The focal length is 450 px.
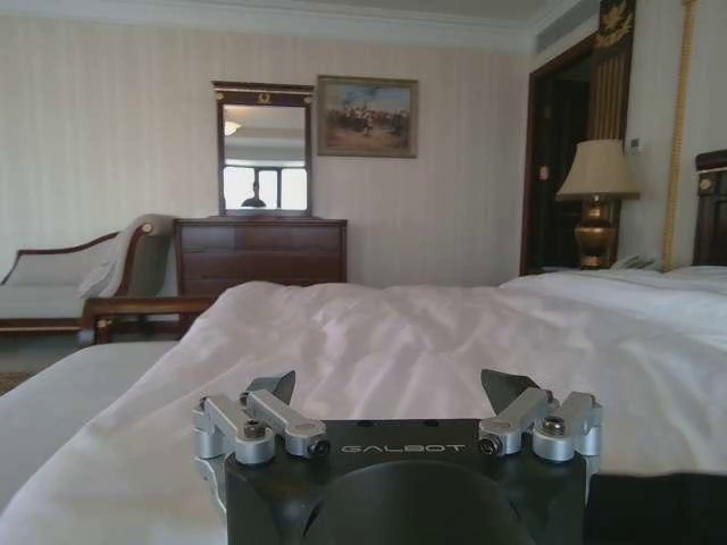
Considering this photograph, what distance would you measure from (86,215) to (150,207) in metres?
0.46

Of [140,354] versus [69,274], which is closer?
[140,354]

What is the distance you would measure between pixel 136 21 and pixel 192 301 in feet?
8.95

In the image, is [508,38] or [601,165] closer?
[601,165]

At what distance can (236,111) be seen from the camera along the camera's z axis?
3358 mm

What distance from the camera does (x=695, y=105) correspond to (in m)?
2.19

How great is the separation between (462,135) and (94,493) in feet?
12.39

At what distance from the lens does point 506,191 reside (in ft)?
12.56

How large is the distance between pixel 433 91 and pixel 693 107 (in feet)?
6.27

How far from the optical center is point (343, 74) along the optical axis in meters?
3.50

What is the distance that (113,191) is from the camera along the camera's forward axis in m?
3.32

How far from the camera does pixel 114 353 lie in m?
1.37

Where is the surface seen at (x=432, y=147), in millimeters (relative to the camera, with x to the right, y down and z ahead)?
(547, -1082, 3683)

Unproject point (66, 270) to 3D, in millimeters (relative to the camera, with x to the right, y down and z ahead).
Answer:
(-2141, -55, 3180)

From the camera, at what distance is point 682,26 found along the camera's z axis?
2263 millimetres

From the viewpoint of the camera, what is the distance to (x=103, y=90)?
3233 millimetres

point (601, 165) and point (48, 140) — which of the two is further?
point (48, 140)
